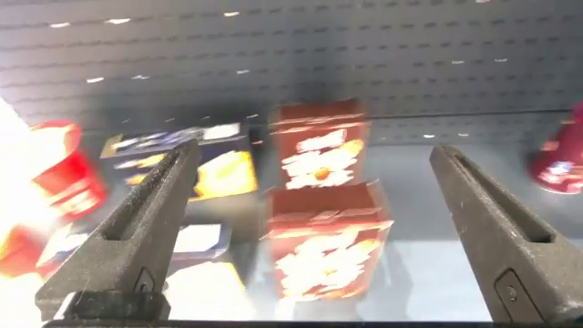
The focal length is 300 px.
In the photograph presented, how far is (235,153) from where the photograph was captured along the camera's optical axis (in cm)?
35.6

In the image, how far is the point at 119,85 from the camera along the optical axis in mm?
362

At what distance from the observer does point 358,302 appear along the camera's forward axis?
0.321 m

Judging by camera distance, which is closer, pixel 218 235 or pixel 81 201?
pixel 218 235

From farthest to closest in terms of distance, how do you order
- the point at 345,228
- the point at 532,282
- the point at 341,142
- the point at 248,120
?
the point at 248,120 > the point at 341,142 > the point at 345,228 > the point at 532,282

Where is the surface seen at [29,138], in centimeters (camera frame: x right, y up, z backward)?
(-30.6, 3.3, -35.2)

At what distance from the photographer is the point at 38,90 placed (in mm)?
363

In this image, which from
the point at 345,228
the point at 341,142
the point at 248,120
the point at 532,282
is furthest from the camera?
the point at 248,120

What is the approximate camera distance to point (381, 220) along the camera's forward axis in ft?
0.716

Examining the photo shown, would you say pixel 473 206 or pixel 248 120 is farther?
pixel 248 120

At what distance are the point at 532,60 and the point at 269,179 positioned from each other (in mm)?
355

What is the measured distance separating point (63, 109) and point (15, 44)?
8.4cm

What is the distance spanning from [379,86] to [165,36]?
252 mm

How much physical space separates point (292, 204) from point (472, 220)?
15.6cm

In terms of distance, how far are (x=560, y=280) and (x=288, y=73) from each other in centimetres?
33.5

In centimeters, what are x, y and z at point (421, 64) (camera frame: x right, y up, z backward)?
(15.2, 12.2, -35.8)

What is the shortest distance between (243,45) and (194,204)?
0.210 metres

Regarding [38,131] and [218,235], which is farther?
[38,131]

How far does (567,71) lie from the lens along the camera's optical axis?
375mm

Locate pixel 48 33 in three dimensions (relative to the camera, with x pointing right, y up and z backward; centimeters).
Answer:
(-25.3, 13.9, -31.4)

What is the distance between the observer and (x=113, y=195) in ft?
1.313

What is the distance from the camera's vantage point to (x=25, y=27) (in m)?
0.309

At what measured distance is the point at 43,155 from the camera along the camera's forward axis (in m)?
0.335
